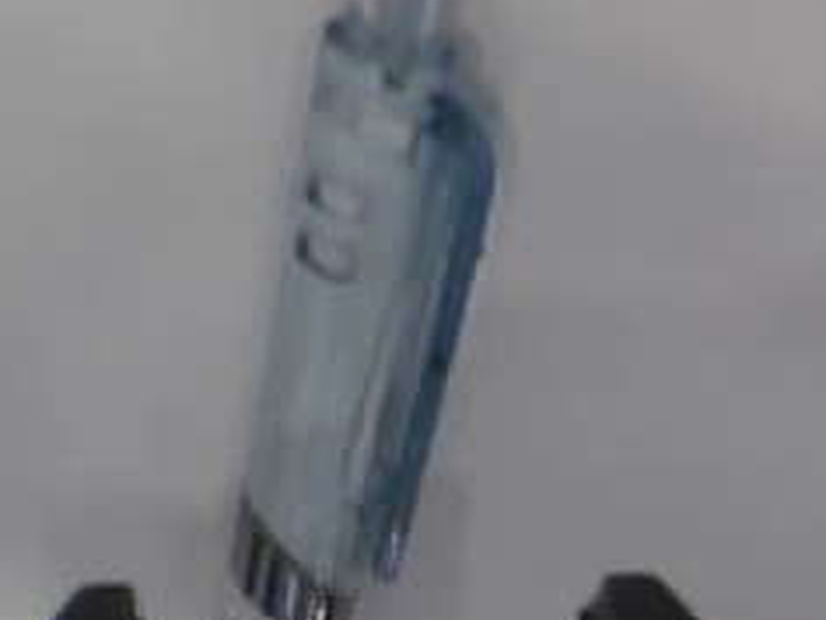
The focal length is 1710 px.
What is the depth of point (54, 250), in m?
0.15
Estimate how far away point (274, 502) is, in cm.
14.8
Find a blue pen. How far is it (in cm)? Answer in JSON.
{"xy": [400, 159], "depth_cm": 13.7}
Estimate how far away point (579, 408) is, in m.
0.15
